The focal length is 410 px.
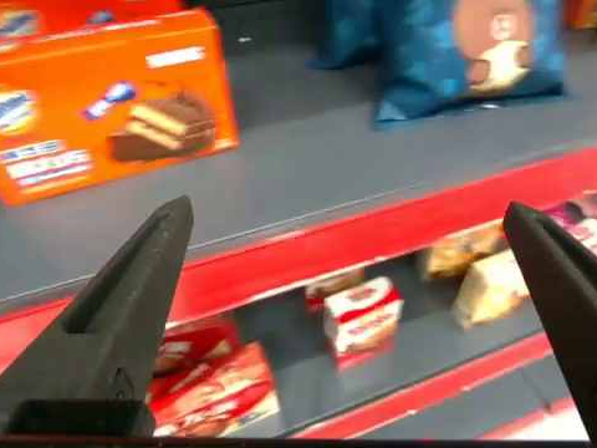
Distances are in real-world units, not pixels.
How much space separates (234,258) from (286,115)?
0.18 meters

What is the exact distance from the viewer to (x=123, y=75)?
29.4 centimetres

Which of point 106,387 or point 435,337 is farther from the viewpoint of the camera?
point 435,337

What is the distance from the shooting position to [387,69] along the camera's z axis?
0.38m

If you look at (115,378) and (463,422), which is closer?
(115,378)

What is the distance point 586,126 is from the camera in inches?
14.10

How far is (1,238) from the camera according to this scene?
0.30 m

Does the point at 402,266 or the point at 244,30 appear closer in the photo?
the point at 244,30

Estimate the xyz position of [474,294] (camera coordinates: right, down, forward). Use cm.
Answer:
(28.1, 11.1, 62.9)

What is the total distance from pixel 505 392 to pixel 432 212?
56.8 centimetres

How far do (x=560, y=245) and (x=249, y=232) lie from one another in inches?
8.52

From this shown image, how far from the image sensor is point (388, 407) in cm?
64.4

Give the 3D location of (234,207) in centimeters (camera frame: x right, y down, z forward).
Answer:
(-4.8, -1.3, 31.6)

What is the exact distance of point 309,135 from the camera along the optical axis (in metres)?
0.38

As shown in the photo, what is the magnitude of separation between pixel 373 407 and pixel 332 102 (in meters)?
0.47

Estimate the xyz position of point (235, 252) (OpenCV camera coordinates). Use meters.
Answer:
(-0.042, 0.019, 0.281)

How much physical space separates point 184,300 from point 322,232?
0.347 feet

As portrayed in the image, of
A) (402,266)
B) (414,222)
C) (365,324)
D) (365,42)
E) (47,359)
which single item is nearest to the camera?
(47,359)

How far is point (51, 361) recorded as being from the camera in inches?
2.81

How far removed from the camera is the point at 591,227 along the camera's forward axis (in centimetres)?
65.8

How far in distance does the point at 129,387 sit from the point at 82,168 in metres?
0.29

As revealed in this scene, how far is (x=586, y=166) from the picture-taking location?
34.7cm

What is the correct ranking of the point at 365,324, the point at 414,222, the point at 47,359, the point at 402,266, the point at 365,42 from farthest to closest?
1. the point at 402,266
2. the point at 365,324
3. the point at 365,42
4. the point at 414,222
5. the point at 47,359
